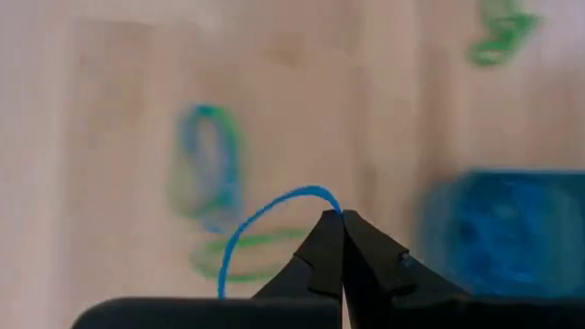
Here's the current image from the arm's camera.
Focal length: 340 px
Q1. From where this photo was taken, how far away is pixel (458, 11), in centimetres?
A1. 25.7 cm

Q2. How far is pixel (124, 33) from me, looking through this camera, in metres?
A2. 0.221 m

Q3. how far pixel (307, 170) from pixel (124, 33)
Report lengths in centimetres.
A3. 14.6 cm

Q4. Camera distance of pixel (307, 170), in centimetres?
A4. 22.8 cm

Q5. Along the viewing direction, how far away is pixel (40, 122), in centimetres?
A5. 20.9 cm

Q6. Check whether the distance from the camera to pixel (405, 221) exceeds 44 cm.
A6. no

